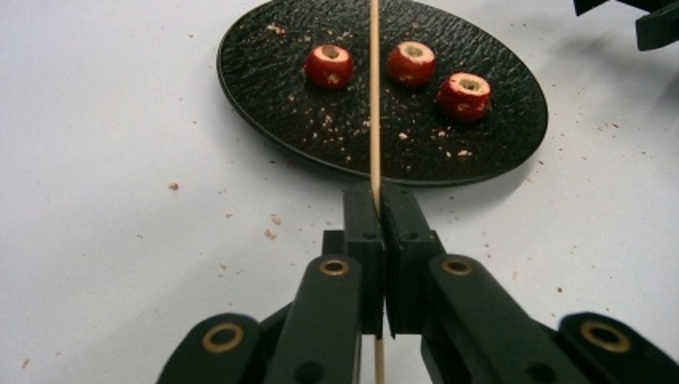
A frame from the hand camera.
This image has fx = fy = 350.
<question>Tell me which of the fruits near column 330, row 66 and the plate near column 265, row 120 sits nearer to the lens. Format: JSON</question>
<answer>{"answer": "plate"}</answer>
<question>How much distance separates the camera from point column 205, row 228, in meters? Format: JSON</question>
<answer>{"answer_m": 0.158}</answer>
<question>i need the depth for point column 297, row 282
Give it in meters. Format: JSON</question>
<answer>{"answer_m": 0.147}</answer>
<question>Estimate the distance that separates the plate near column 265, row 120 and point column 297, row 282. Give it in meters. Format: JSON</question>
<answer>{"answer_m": 0.082}</answer>
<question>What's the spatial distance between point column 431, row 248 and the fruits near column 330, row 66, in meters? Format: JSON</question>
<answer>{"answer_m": 0.162}</answer>
